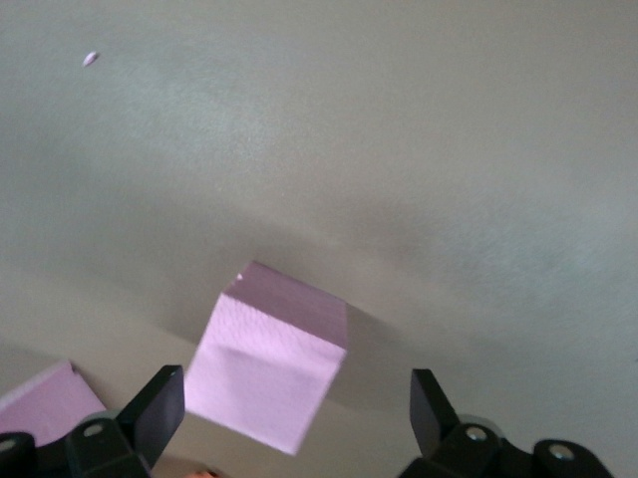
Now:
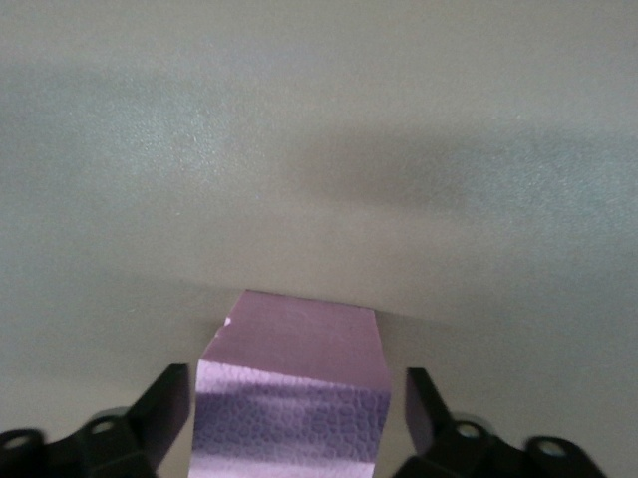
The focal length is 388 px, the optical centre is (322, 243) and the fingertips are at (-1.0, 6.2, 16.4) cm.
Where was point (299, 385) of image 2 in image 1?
[285, 329]
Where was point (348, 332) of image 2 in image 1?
[323, 309]
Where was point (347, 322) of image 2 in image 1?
[324, 302]
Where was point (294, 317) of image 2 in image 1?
[286, 288]
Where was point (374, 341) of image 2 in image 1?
[341, 319]
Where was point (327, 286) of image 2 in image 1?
[315, 275]
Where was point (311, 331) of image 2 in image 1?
[297, 300]
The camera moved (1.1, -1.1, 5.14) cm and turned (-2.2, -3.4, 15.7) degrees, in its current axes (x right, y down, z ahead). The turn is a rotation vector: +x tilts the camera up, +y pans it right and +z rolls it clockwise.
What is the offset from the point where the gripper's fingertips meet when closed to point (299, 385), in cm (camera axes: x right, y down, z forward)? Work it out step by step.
In image 1: (285, 329)
Lens distortion: small
Without the rotation = (285, 329) rotated by (2.2, 3.4, -15.7) degrees = (330, 317)
Shift in y = 317 − 385 = -68 px
Pixels from centre = 317 − 243 = 74 px
Depth = (focal length × move down − pixels from centre × move ahead) ÷ shift = (388 × (-1.1) − 74 × 5.14) ÷ (-68) = (-426.8 − 380.36) ÷ (-68) = -807.16 ÷ (-68) = 11.9 cm
Right of the camera = (x − centre x) × depth ÷ focal length = (299 − 322) × 11.9 ÷ 388 = -0.7 cm
Down from the camera = (y − centre y) × depth ÷ focal length = (385 − 243) × 11.9 ÷ 388 = 4.4 cm
Offset = (right, down, depth) − fingertips = (-0.7, 4.4, 11.9) − (-1.0, 6.2, 16.4) = (0.3, -1.8, -4.5) cm
Is that point where the fingertips would close? no
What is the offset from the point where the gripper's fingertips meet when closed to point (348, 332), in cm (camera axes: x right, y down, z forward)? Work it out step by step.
In image 1: (323, 309)
Lens distortion: small
Without the rotation = (323, 309) rotated by (2.2, 3.4, -15.7) degrees = (361, 288)
Shift in y = 288 − 332 = -44 px
Pixels from centre = 288 − 243 = 45 px
Depth = (focal length × move down − pixels from centre × move ahead) ÷ shift = (388 × (-1.1) − 45 × 5.14) ÷ (-44) = (-426.8 − 231.3) ÷ (-44) = -658.1 ÷ (-44) = 15.0 cm
Right of the camera = (x − centre x) × depth ÷ focal length = (348 − 322) × 15.0 ÷ 388 = 1.0 cm
Down from the camera = (y − centre y) × depth ÷ focal length = (332 − 243) × 15.0 ÷ 388 = 3.4 cm
Offset = (right, down, depth) − fingertips = (1.0, 3.4, 15.0) − (-1.0, 6.2, 16.4) = (2.0, -2.8, -1.4) cm
Is that point where the fingertips would close? no
